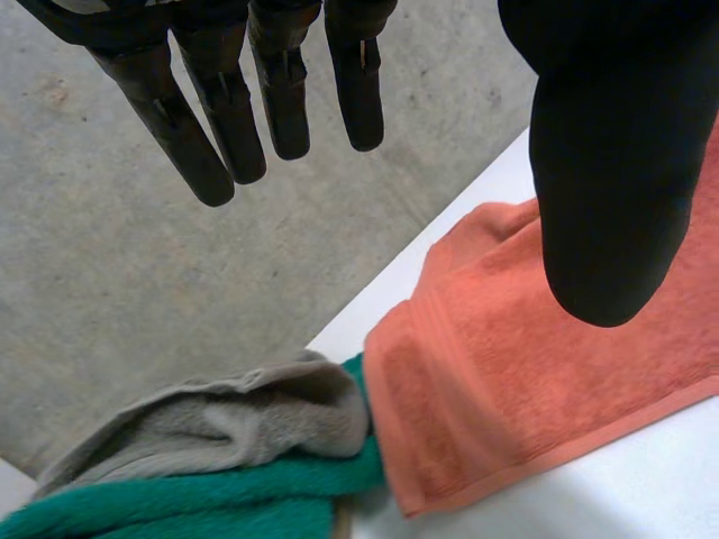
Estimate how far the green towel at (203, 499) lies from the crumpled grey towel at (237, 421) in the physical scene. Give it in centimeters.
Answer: 3.9 centimeters
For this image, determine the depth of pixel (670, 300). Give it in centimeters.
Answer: 23.1 centimeters
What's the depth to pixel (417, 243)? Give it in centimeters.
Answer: 62.5 centimeters
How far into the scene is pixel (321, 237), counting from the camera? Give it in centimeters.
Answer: 59.6 centimeters
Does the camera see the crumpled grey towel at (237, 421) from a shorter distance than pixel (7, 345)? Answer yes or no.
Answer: yes
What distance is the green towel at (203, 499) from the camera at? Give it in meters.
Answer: 0.209 meters
